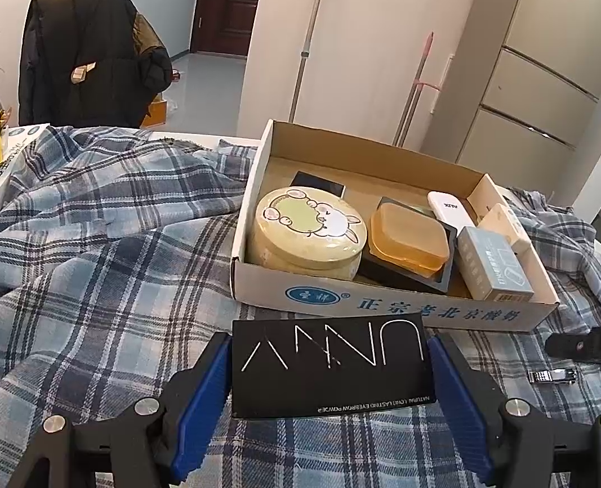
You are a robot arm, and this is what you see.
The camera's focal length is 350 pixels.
Looking at this photo, what's the depth of the grey-blue carton @ column 493, row 269 in centimetres? A rough figure will do. Return JSON. Answer: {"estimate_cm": 22}
Check the photo: how much farther is the orange soap case @ column 408, row 236 than the flat black case @ column 330, row 365 in centimetres? A rough figure will do. Return JSON. Answer: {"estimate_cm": 12}
From the camera, how far is the round cream tin @ column 306, row 232 in centimetres? A rough figure will do. Return JSON. Answer: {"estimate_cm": 20}
Find out if the blue plaid cloth @ column 79, row 272 is farther than 34 centimetres from the camera
Return JSON. Answer: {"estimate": false}
What's the depth of the spot at pixel column 265, row 142 in this frame in centimetres? A rough figure will do. Return JSON. Answer: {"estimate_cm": 28}
Which one is more in the foreground, the spot at pixel column 423, row 45 or the spot at pixel column 209, row 286? Return JSON. Answer: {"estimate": "spot at pixel column 209, row 286"}
